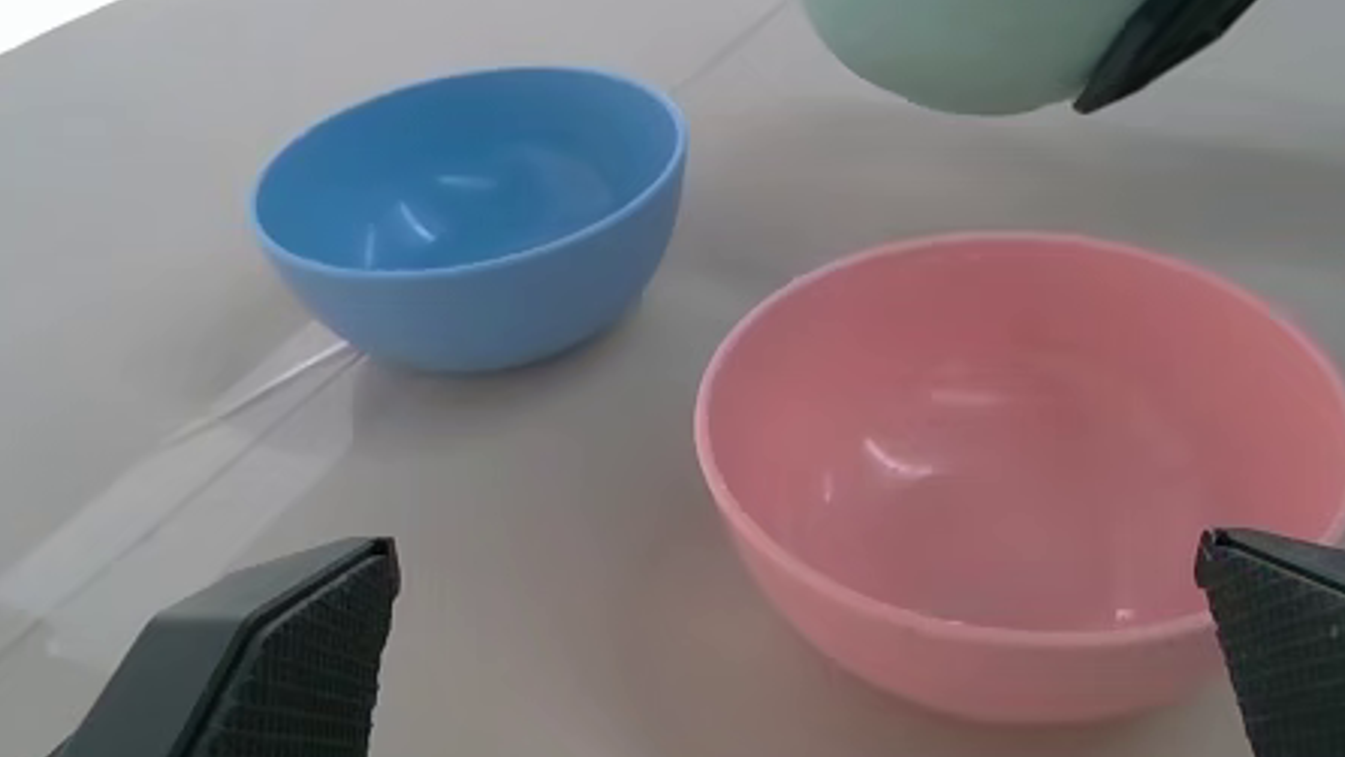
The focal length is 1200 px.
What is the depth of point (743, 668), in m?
0.260
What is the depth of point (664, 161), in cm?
37.5
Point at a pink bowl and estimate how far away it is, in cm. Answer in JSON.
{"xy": [1032, 465], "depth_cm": 29.1}
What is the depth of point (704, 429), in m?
0.252
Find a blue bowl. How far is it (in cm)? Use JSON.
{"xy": [474, 206], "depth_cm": 41.3}
